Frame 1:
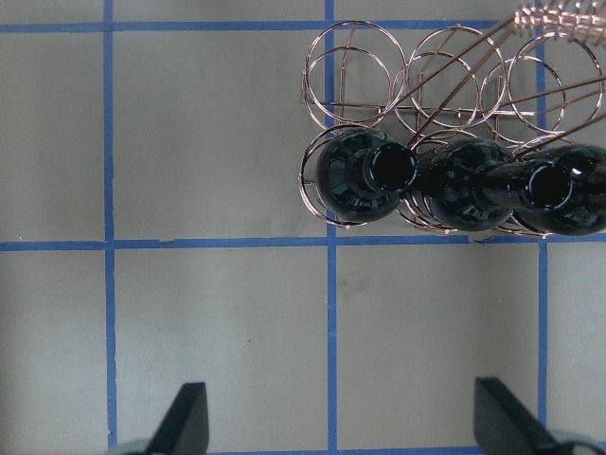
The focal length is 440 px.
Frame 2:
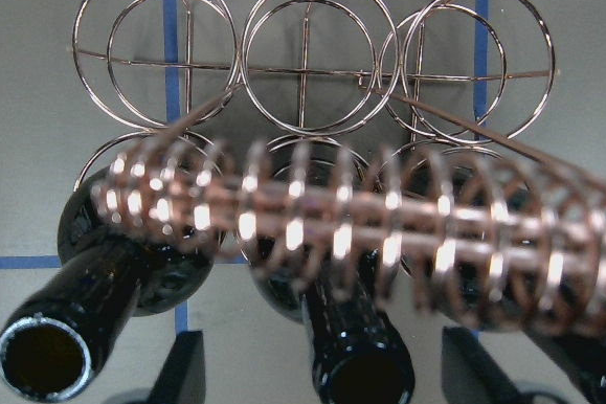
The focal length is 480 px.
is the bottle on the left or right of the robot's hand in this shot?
Left
